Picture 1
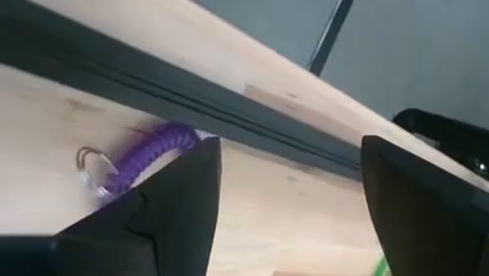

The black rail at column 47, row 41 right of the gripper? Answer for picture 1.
no
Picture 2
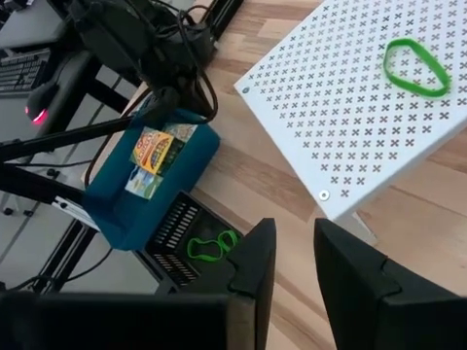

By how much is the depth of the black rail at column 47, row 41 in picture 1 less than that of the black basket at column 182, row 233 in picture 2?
38.4 cm
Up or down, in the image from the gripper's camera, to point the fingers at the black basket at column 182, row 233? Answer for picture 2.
down
